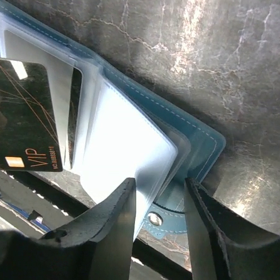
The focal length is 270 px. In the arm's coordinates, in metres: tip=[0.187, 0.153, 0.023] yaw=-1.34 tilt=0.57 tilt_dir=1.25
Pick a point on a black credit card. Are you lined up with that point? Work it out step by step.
Black credit card: at (5, 119)
Where the gripper would land: (160, 182)
Offset right in the image ≈ -0.067 m
Offset up in the image ≈ 0.038 m
Image right, in the arm's axes = (cos(yaw), sin(yaw)) = (cos(-1.34), sin(-1.34)) = (0.229, -0.973)
Image up, in the arm's axes = (-sin(yaw), cos(yaw)) = (0.973, 0.229)
Move = offset right × image right + offset up × image up = -0.067 × (0.229, -0.973) + 0.038 × (0.973, 0.229) = (0.022, 0.074) m
Goal = tip + move = (0.187, 0.153) + (0.022, 0.074) = (0.209, 0.227) m
Length of the move = √(0.022² + 0.074²) = 0.077 m
Lined up (within 0.02 m)? 0.077 ≥ 0.02, so no
